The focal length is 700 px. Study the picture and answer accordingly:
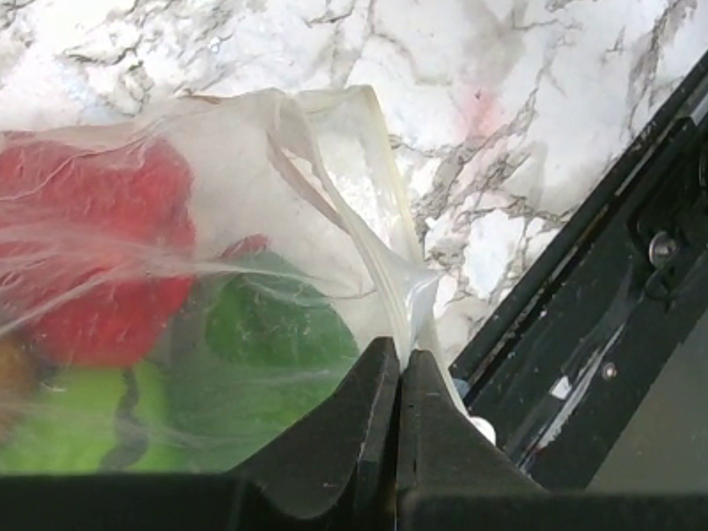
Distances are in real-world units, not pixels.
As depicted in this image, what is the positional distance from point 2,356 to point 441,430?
216 mm

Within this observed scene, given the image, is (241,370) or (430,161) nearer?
(241,370)

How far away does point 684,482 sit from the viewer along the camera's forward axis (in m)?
0.520

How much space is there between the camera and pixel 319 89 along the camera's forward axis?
35.7cm

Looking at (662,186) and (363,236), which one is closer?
(363,236)

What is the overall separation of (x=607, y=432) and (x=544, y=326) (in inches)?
4.01

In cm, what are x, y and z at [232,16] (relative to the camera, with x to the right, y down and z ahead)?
(-5.6, -11.6, 33.4)

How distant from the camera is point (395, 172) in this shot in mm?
378

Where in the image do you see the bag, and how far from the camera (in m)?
(123, 253), 0.281 m

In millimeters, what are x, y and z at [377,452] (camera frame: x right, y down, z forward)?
(3, 24, 88)

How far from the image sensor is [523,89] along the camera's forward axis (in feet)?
1.386

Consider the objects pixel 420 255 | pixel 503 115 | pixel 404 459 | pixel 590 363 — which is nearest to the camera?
pixel 404 459

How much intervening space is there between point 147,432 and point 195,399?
0.021 meters

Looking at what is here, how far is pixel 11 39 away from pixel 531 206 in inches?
11.41

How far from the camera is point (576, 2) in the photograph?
44.1 centimetres

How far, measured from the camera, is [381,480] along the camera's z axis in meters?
0.084

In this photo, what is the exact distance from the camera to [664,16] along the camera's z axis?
48.4 cm

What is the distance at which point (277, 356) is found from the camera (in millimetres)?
276
